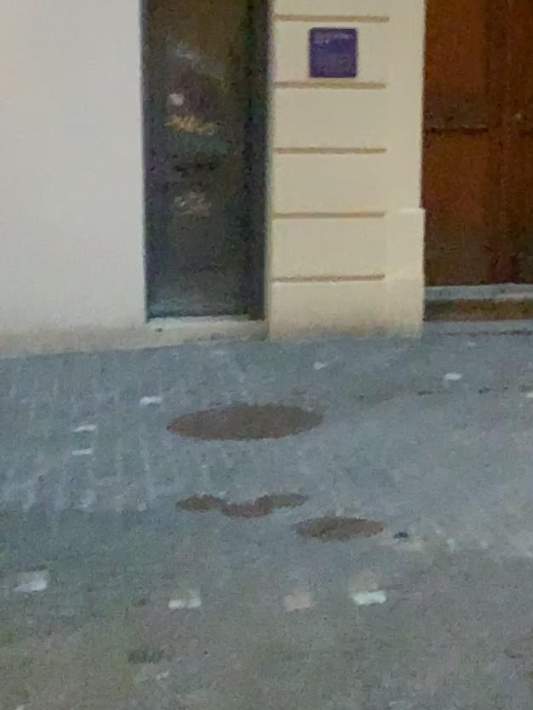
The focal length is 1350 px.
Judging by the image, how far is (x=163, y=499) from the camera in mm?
4787

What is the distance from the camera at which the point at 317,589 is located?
12.6ft

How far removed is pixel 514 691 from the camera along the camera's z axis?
123 inches

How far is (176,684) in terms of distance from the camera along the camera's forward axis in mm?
3240
